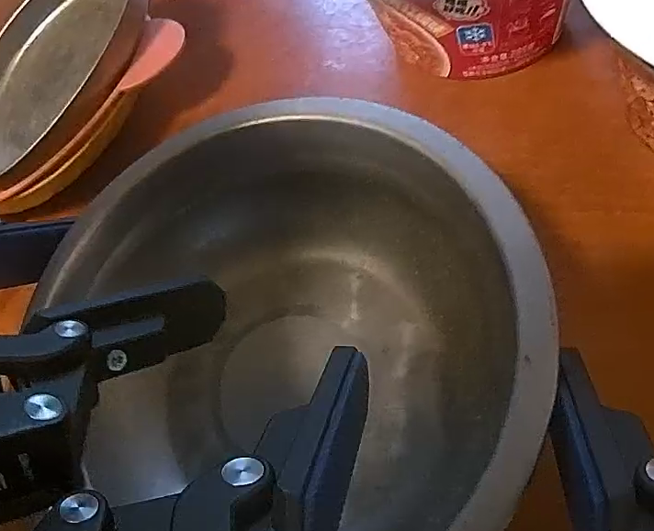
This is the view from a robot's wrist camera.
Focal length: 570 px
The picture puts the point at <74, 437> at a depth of 3.6 inches.
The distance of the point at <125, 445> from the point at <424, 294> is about 3.9 inches.
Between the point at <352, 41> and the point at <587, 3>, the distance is 4.9 inches.
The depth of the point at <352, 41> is 9.4 inches.
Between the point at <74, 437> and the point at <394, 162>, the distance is 4.0 inches.
